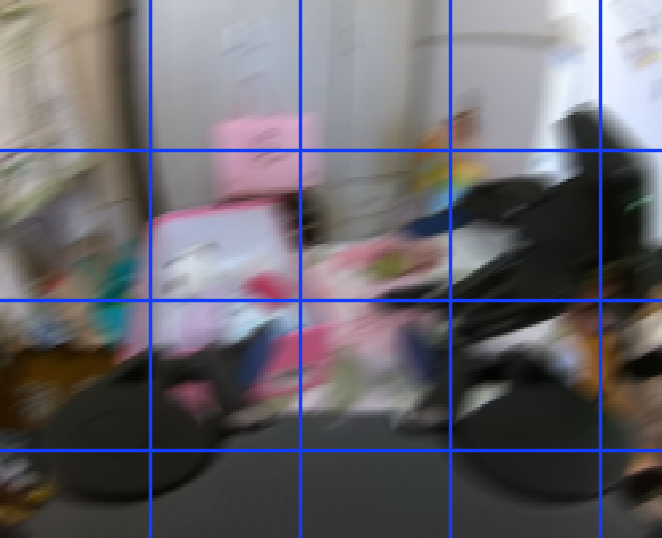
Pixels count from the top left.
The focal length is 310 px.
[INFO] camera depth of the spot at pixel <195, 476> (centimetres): 4
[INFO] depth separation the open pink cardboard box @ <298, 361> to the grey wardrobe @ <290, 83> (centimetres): 64
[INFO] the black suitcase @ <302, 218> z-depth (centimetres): 99
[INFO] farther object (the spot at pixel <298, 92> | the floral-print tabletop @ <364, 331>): spot at pixel <298, 92>
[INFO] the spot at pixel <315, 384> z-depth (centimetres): 33
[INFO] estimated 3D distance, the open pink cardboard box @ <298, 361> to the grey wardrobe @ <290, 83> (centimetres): 95
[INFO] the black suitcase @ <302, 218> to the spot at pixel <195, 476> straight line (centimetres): 96
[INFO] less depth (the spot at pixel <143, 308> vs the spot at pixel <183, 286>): spot at pixel <143, 308>
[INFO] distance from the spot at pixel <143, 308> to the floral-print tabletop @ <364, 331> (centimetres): 29
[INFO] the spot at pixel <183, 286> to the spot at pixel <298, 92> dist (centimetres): 84
